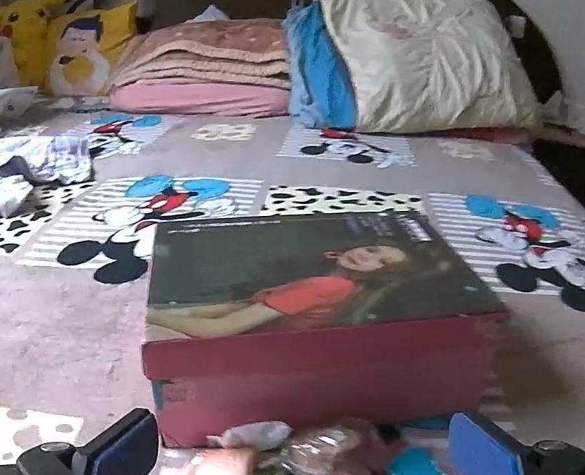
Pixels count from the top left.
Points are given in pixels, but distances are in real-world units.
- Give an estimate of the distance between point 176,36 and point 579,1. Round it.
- 1.5 meters
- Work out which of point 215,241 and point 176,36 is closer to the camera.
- Point 215,241
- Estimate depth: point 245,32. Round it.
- 1.5 meters
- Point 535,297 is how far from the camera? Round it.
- 0.6 meters
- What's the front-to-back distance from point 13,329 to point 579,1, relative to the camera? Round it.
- 1.2 meters
